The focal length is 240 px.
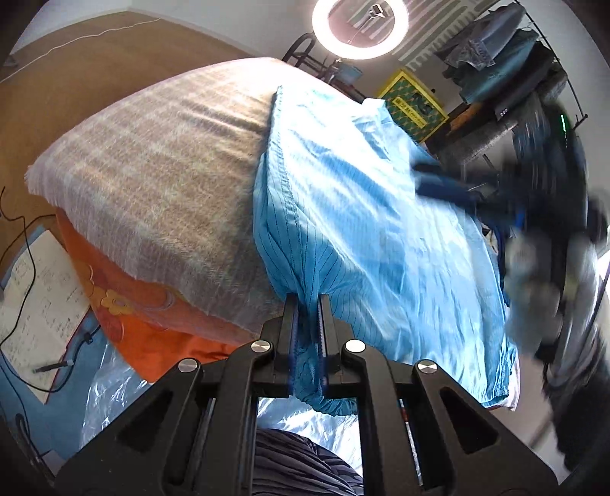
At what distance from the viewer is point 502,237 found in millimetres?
520

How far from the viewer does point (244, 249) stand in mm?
175

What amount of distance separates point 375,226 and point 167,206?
0.695 feet

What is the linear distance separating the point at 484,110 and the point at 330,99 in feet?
3.092

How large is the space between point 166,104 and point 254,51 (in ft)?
4.954

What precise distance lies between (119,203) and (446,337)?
37.8 centimetres

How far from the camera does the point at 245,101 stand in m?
0.292

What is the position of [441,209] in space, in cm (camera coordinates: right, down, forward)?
(30.6, -7.7, 46.0)

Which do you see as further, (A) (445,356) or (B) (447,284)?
(B) (447,284)

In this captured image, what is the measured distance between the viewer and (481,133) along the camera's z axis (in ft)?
2.572

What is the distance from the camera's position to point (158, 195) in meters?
0.158

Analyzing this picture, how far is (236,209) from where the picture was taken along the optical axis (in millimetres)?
190

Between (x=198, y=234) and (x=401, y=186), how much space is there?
337 millimetres

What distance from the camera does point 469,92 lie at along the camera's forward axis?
657 mm

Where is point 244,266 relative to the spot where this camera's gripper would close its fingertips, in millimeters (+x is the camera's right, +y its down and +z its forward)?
(-45, -18, 38)

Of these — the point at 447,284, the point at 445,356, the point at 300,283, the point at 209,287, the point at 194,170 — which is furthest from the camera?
the point at 447,284

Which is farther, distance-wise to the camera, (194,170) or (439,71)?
(439,71)

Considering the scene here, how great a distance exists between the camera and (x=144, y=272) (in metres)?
0.143

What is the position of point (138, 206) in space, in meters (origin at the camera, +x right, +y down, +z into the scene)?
(-0.127, -0.028, 0.145)

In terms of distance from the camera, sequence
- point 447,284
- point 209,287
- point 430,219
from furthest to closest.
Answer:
point 430,219
point 447,284
point 209,287

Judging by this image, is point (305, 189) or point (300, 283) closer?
point (300, 283)

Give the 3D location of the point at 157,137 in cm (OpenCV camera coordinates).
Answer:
(-14.8, -10.6, 18.4)

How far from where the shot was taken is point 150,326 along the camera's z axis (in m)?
0.318

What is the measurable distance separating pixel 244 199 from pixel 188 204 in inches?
1.96

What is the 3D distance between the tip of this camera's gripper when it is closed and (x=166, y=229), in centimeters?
11.2

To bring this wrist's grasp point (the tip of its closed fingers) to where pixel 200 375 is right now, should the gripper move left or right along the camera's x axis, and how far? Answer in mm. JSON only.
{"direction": "left", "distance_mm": 34}

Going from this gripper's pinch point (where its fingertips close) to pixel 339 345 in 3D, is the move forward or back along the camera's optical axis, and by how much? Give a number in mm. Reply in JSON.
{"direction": "back", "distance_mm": 45}
